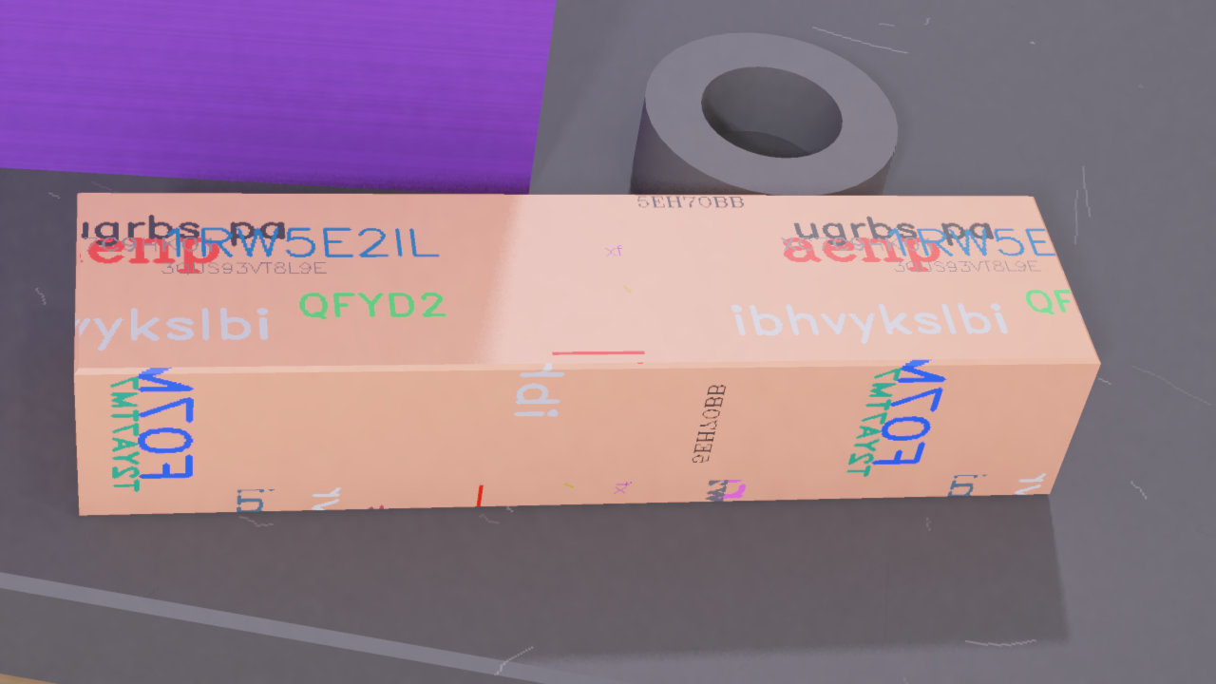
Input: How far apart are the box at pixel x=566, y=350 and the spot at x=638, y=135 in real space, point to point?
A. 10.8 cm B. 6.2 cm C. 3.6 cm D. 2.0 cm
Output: A. 10.8 cm
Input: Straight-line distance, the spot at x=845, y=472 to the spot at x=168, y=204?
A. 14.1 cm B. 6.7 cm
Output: A. 14.1 cm
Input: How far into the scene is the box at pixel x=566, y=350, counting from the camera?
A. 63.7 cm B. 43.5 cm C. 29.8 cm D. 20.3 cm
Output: B. 43.5 cm
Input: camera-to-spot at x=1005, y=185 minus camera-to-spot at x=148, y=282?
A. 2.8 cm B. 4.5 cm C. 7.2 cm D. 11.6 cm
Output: D. 11.6 cm
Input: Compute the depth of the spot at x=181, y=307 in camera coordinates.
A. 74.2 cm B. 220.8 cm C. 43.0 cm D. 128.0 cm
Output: C. 43.0 cm
